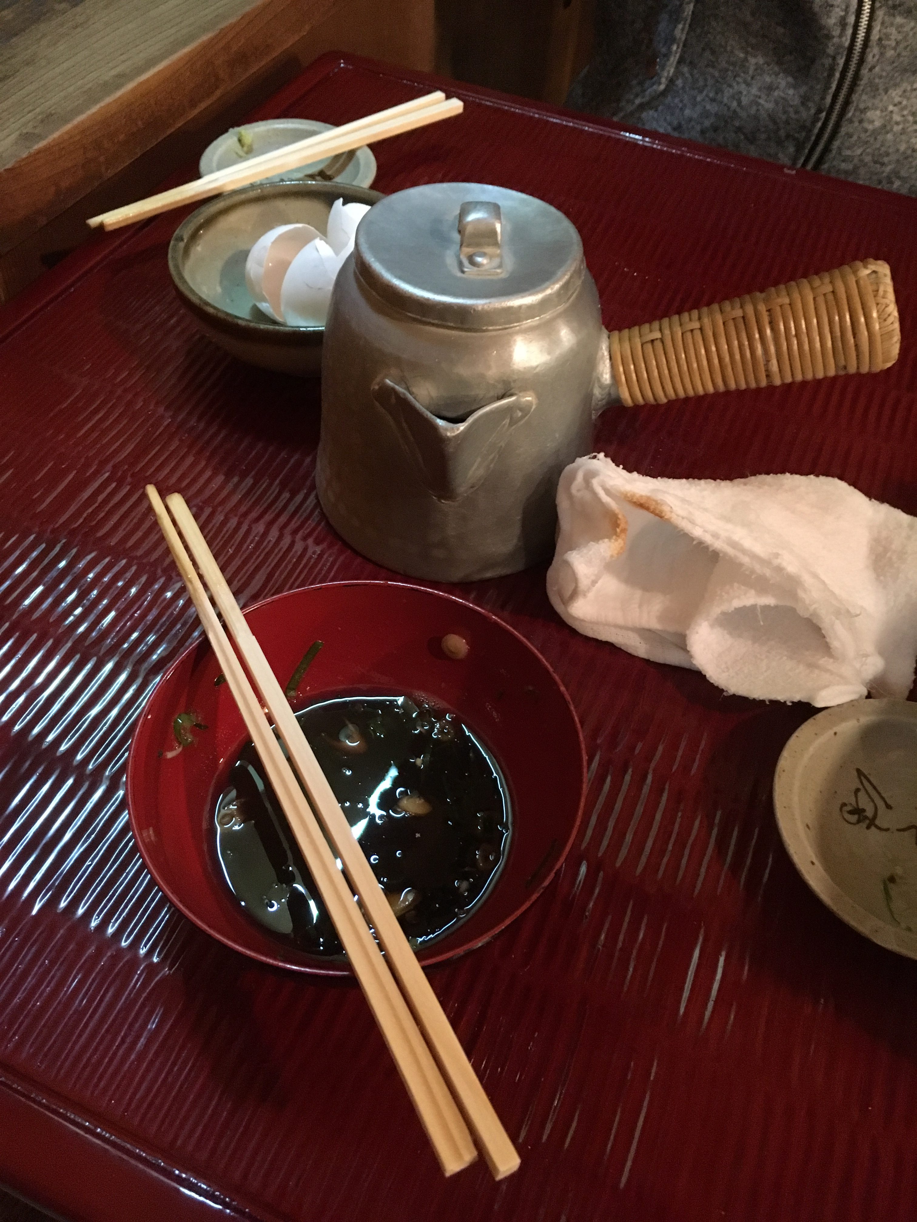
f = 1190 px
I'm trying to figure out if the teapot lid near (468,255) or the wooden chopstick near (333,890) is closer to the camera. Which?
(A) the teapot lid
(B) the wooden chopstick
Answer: B
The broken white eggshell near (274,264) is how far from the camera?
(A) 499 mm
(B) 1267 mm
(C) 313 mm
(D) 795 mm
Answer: A
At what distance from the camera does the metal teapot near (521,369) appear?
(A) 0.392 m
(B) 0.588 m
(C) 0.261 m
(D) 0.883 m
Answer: A
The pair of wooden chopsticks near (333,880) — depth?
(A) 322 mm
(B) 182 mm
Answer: A
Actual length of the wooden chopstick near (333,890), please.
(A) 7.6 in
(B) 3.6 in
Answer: A
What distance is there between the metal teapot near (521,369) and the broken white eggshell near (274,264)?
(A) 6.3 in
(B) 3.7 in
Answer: A
